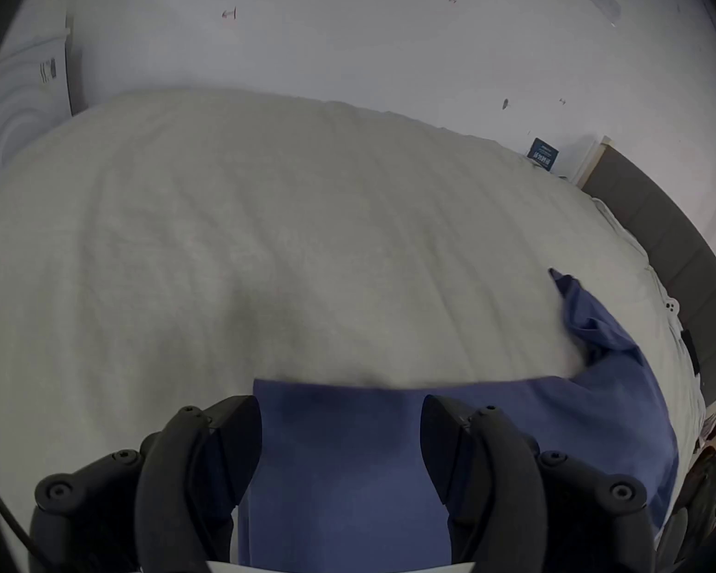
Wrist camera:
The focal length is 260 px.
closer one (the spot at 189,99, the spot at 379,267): spot at 379,267
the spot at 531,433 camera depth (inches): 5.9
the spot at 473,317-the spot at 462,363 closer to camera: spot at 462,363
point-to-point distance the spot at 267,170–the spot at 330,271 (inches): 6.2
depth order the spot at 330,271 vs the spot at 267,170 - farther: spot at 267,170
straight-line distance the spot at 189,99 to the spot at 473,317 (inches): 28.0
